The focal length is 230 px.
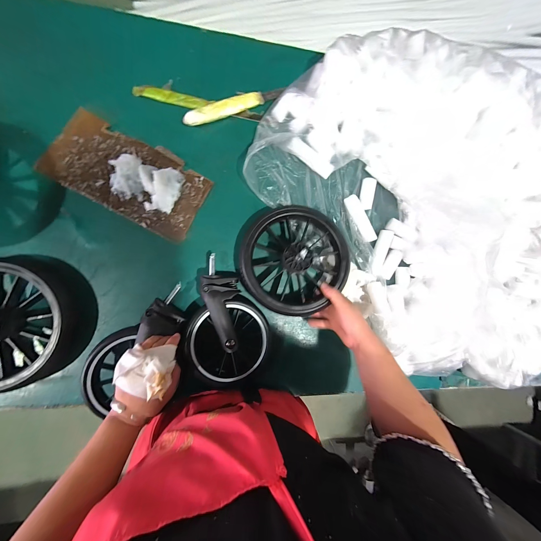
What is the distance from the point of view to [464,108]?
0.500 metres

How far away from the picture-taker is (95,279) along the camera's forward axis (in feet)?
1.508

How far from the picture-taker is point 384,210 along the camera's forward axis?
0.568 metres

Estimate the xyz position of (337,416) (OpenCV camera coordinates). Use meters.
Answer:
(0.366, 0.795, 1.262)

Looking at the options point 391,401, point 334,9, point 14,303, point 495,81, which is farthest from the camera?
point 334,9

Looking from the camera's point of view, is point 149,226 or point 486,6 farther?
point 486,6

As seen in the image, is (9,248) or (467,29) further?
(467,29)

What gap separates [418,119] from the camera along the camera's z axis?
20.55 inches

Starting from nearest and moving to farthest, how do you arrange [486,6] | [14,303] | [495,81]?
1. [14,303]
2. [495,81]
3. [486,6]

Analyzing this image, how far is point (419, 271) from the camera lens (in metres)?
0.518

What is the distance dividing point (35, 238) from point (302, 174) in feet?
1.826

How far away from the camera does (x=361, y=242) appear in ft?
1.707

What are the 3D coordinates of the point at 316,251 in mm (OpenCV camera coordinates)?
(106, -44, 536)

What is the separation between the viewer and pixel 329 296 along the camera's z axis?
0.456m

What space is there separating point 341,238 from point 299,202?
130 mm

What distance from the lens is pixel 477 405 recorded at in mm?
1339

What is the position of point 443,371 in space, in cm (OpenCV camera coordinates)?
(38.2, 22.4, 51.2)

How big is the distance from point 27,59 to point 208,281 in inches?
22.42

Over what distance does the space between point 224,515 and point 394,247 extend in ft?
1.784

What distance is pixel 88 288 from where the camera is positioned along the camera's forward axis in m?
0.454

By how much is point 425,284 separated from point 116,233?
661 millimetres

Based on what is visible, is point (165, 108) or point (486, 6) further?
point (486, 6)

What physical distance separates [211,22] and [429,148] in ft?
4.104
